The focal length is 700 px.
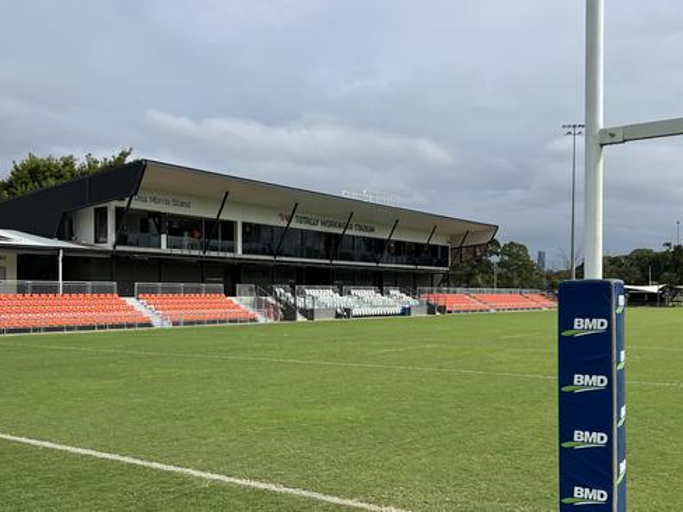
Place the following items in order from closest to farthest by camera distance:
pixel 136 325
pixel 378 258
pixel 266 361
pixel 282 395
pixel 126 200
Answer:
pixel 282 395, pixel 266 361, pixel 136 325, pixel 126 200, pixel 378 258

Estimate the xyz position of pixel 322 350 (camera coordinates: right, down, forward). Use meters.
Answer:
(-0.56, 2.85, 21.10)

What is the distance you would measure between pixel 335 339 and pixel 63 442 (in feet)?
61.5

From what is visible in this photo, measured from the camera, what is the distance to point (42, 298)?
110 feet

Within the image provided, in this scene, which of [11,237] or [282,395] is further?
[11,237]

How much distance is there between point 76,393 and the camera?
1188 centimetres

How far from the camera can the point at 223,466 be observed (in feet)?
22.1

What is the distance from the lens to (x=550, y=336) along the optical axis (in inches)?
1085

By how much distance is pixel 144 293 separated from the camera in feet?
132

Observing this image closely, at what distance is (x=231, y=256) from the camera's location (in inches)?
1828

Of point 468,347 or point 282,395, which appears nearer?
point 282,395

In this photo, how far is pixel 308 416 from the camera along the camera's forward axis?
954 cm

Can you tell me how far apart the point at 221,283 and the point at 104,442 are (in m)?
41.9

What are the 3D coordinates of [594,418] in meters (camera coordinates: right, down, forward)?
(1.32, 0.85, 3.59)

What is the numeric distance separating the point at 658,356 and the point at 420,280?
50.2m

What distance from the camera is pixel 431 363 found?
56.0ft

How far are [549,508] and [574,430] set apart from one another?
6.50 ft

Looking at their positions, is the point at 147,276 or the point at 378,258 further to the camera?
the point at 378,258

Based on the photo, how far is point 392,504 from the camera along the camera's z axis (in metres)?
5.48

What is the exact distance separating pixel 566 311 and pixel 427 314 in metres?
55.0

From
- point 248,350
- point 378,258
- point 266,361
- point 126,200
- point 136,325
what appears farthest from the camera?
point 378,258

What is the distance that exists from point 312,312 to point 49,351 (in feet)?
89.0

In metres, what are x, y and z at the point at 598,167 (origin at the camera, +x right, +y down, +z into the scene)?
(1.41, -0.49, 3.76)
